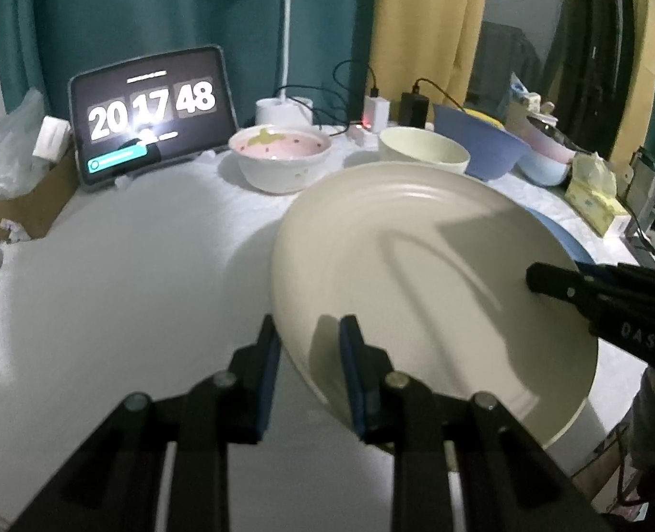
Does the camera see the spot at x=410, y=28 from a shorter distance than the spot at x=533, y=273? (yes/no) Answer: No.
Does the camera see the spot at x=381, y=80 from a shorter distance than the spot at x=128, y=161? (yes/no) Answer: No.
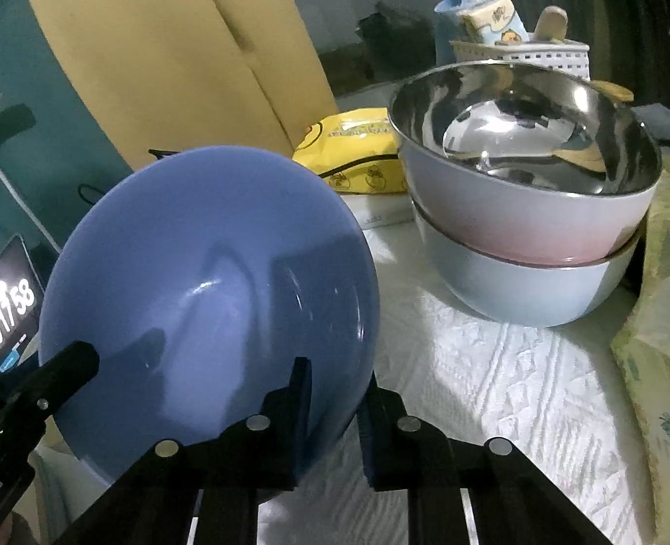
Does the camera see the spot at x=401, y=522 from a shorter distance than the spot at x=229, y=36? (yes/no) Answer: Yes.
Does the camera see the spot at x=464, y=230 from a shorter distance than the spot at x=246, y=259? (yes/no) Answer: Yes.
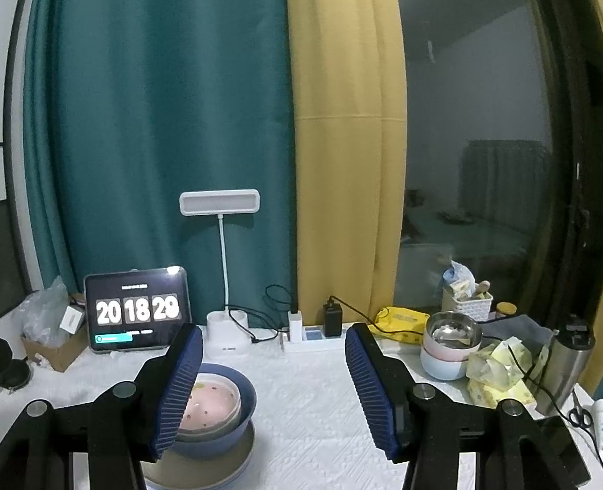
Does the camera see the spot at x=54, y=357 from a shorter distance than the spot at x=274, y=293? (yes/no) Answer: Yes.
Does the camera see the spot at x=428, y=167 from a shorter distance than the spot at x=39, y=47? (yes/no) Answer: No.
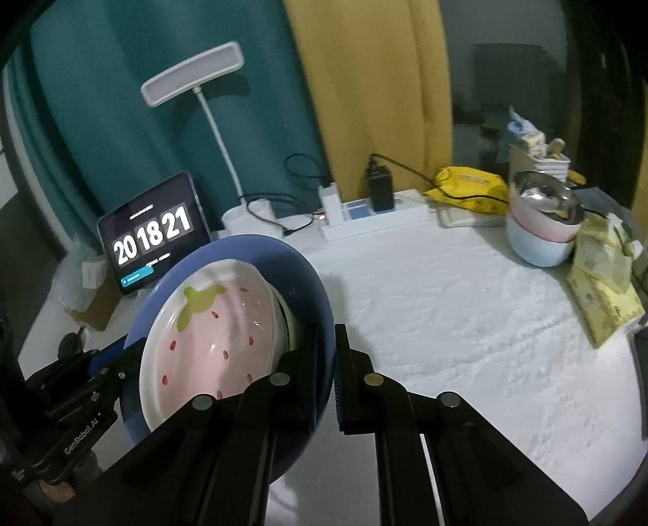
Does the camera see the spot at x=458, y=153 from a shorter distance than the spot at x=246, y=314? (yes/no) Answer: No.
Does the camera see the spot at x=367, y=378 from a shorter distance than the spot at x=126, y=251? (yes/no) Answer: Yes.
